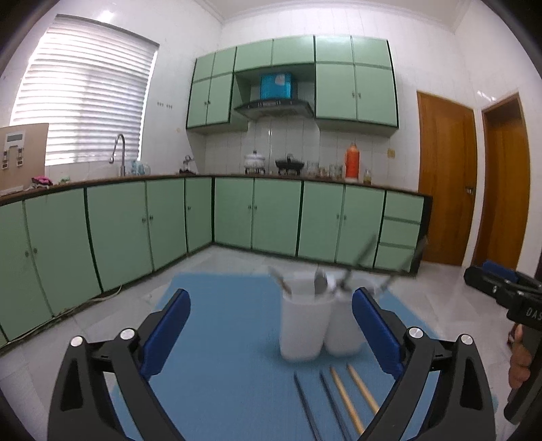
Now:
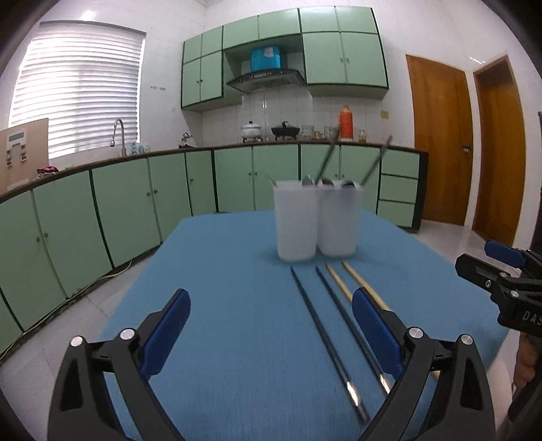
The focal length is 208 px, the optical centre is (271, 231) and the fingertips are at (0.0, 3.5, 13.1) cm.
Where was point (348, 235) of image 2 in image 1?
[355, 332]
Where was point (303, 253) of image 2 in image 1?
[307, 351]
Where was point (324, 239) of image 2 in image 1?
[330, 334]
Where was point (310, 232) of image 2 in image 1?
[318, 333]
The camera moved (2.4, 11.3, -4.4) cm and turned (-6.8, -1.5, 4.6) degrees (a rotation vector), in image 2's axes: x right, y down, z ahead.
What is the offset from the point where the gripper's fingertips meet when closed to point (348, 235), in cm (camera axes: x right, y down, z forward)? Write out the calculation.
Match in image 1: (355, 332)
Lens distortion: too large to triangulate
Depth by eye ≈ 33.3 cm
Right of the camera ≈ 12.9 cm
Down from the camera ≈ 0.8 cm
From the fingertips = (right, down, depth) - fingertips = (12.9, 0.8, 33.3) - (0.0, 3.5, 13.1) = (12.9, -2.7, 20.2) cm
Between the fingers? no
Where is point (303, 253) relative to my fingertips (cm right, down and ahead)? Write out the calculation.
Match in image 1: (307, 351)
Lens distortion: too large to triangulate
Depth by eye ≈ 33.9 cm
Right of the camera = (x - centre x) × depth / focal length = (303 - 271) × 33.9 / 208 = 5.2 cm
Down from the camera = (y - centre y) × depth / focal length = (253 - 231) × 33.9 / 208 = 3.6 cm
From the fingertips = (right, down, depth) - fingertips = (5.2, 3.6, 33.9) - (0.0, 3.5, 13.1) = (5.2, 0.1, 20.8) cm
Between the fingers? no
